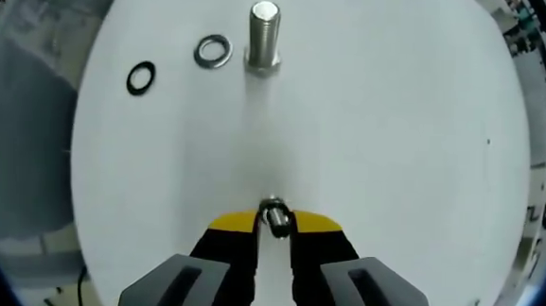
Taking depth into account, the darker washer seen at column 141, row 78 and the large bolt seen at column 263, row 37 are 12 centimeters apart.
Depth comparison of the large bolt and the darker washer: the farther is the darker washer.
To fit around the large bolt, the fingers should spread 2 centimeters.
